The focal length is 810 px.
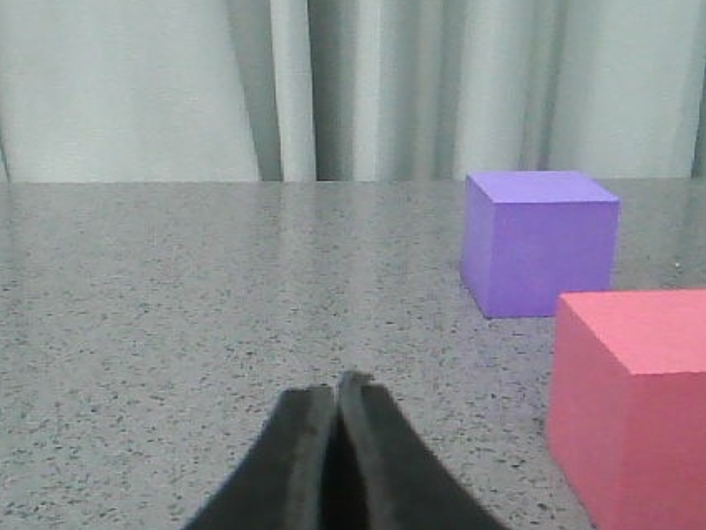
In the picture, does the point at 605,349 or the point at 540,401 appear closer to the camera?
the point at 605,349

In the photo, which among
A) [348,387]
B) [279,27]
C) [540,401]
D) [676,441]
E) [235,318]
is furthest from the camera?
[279,27]

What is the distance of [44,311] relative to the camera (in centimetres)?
40.7

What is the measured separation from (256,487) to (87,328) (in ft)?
1.061

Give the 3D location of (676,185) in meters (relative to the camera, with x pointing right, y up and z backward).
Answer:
(0.256, 0.063, -0.653)

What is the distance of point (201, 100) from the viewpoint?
63.0 centimetres

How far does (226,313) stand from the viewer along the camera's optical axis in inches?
16.05

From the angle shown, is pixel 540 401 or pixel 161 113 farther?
pixel 161 113

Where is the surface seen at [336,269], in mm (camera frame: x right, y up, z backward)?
(-10, -3, -467)

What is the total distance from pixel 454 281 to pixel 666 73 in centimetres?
31.8

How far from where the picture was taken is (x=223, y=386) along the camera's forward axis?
13.28 inches

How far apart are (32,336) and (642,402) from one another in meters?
0.274

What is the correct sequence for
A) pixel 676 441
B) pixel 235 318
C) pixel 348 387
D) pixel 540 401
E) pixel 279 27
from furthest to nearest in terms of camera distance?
pixel 279 27 > pixel 235 318 > pixel 540 401 > pixel 676 441 > pixel 348 387

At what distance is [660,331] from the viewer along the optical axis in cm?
25.6

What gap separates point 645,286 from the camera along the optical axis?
448 mm

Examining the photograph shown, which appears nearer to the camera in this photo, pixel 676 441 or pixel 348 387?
pixel 348 387

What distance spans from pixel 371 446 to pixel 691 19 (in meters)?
0.629

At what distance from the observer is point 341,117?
2.194ft

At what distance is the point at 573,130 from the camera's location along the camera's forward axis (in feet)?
2.258

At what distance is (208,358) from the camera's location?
361mm

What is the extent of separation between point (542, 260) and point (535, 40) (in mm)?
319

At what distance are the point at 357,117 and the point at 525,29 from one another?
147 mm

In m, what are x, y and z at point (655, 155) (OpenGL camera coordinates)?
(0.247, 0.090, -0.675)
